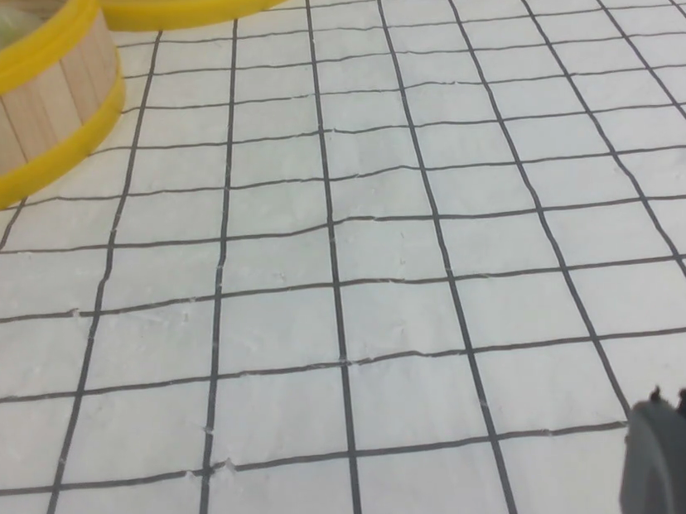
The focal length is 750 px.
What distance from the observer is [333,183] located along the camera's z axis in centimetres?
36.2

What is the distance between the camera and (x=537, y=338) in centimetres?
28.2

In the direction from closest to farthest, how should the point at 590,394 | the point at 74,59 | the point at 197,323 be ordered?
the point at 590,394, the point at 197,323, the point at 74,59

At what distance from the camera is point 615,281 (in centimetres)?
30.2

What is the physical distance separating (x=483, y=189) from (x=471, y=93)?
0.09 metres

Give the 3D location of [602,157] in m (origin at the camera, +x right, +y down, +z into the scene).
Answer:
(0.127, -0.049, 0.364)

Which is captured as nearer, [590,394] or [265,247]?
[590,394]

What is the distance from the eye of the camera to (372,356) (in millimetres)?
281

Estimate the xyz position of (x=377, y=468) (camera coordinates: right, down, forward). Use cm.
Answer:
(1.1, 7.0, 24.6)

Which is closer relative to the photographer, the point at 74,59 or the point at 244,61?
the point at 74,59

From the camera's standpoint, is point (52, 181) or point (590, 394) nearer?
point (590, 394)

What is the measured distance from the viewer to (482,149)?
375 mm

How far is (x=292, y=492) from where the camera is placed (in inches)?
9.51

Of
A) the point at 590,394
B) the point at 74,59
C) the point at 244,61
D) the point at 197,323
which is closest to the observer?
the point at 590,394

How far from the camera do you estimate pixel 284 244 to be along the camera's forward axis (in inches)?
13.02

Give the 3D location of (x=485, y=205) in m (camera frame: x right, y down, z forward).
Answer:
(0.066, -0.024, 0.342)

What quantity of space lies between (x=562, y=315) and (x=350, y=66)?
220 mm

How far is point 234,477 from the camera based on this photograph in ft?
0.81

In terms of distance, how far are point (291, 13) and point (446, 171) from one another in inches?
7.82

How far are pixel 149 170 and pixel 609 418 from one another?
0.802 feet

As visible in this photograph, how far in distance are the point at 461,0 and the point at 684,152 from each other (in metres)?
0.20

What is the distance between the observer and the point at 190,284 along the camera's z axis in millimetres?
316

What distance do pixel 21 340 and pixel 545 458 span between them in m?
0.20
